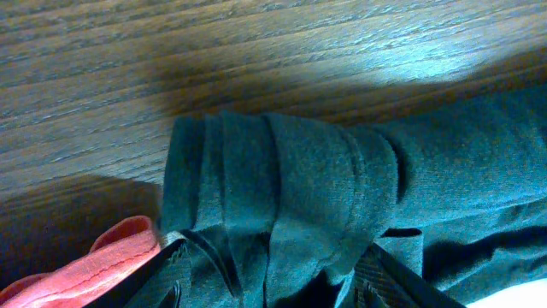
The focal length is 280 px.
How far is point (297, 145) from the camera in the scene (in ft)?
0.263

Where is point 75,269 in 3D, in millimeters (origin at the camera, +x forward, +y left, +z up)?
(87, 63, -36)

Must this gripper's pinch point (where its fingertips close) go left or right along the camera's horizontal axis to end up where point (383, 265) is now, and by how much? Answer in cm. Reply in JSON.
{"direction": "right", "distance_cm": 3.0}

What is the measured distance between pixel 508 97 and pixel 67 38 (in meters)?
0.158

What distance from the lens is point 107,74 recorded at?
82 mm

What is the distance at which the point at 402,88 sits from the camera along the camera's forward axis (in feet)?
0.354

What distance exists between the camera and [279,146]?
7.9 cm

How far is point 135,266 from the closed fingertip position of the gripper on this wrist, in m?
0.049

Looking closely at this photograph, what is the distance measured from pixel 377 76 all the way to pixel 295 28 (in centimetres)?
3.6

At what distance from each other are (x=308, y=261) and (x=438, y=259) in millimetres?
88

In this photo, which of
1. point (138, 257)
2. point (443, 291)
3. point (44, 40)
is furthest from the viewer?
point (443, 291)

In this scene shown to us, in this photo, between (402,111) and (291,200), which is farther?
(402,111)

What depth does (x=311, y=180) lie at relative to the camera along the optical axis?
78mm

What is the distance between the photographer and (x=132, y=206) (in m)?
0.101

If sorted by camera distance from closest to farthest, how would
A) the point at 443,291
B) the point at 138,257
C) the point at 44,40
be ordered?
1. the point at 44,40
2. the point at 138,257
3. the point at 443,291

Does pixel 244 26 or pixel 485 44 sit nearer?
pixel 244 26

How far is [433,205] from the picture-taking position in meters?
0.094

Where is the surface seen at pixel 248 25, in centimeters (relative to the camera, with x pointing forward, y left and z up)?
(8.6, 0.8, 4.0)

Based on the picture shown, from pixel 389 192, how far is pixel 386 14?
60 millimetres

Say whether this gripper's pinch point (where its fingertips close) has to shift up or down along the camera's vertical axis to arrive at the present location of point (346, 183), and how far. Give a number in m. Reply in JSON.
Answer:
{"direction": "up", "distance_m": 0.025}

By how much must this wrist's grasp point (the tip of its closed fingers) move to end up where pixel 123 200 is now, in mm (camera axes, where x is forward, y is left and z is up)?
(4, 53, 17)

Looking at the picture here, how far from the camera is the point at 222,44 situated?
8.7cm

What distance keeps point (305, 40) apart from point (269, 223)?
60 mm

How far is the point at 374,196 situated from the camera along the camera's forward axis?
82mm

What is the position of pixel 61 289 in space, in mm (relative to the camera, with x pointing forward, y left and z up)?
(88, 68, -43)

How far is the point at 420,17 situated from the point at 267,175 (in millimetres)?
79

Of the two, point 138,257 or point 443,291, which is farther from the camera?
point 443,291
